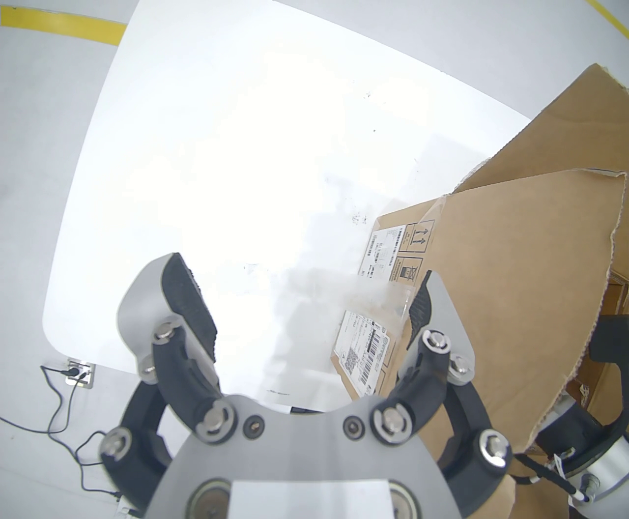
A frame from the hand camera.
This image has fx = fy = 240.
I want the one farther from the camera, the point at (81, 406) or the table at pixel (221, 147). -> the point at (81, 406)
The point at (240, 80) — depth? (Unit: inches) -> about 12.8 in
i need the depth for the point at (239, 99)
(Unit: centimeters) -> about 32.7 cm
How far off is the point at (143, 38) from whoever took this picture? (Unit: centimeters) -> about 30.2 cm
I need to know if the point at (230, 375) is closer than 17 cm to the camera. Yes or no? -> no
